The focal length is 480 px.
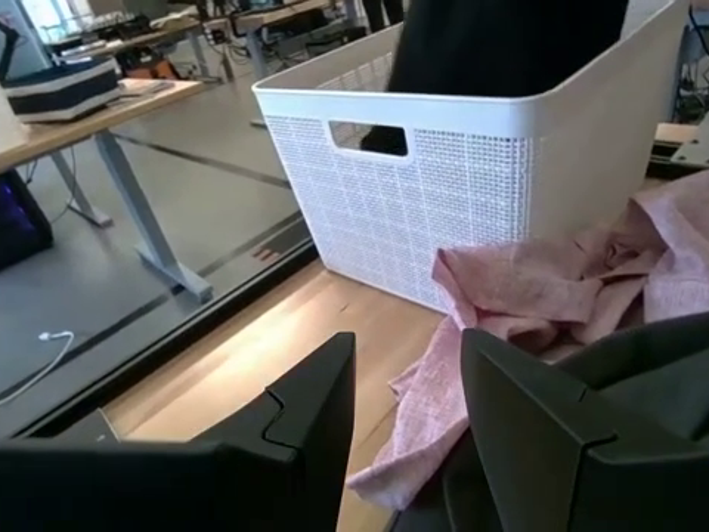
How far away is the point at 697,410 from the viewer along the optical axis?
212 mm

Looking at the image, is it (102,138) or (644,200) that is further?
(102,138)

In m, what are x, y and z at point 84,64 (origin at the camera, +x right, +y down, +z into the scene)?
(-0.981, -0.734, 1.743)

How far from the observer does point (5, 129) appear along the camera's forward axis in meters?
1.484

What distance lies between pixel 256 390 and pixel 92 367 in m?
1.922

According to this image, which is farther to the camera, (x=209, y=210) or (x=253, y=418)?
(x=209, y=210)

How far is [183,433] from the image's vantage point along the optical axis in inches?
16.41

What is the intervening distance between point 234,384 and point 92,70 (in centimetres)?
168.8

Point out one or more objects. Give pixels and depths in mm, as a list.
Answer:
- pink cloth (563,281): 338 mm

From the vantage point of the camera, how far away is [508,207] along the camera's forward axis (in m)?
0.360

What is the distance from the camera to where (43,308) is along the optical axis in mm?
2536

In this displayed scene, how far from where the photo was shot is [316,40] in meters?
4.075

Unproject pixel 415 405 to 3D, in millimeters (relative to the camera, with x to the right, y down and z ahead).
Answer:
(38, 86, 295)

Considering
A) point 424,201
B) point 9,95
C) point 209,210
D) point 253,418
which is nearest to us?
point 253,418

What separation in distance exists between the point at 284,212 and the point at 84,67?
1.361 meters

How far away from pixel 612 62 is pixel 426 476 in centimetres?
33.2

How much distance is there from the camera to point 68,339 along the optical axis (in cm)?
224.6

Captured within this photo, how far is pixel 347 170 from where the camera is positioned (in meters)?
0.456
